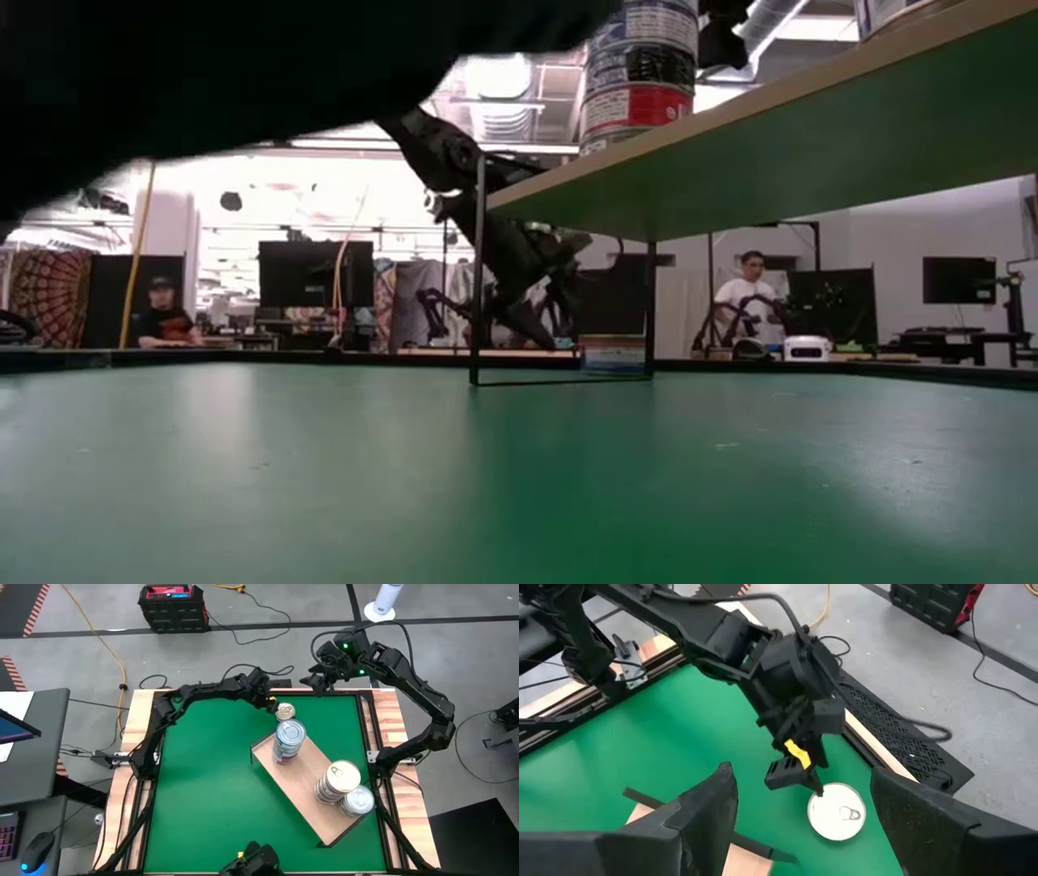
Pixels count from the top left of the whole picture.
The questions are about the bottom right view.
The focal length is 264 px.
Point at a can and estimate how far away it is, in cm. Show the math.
Pixel: (838, 815)
Endpoints: (814, 829), (859, 795)
Apparent size = √((859 - 814)² + (829 - 795)²) = 56 px
Real size ≈ 8.6 cm
Depth = focal length · real size / apparent size = 264 · 8.6 / 56 = 40.5 cm
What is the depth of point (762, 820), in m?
0.452
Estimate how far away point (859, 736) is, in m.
0.483
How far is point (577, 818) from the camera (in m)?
0.513
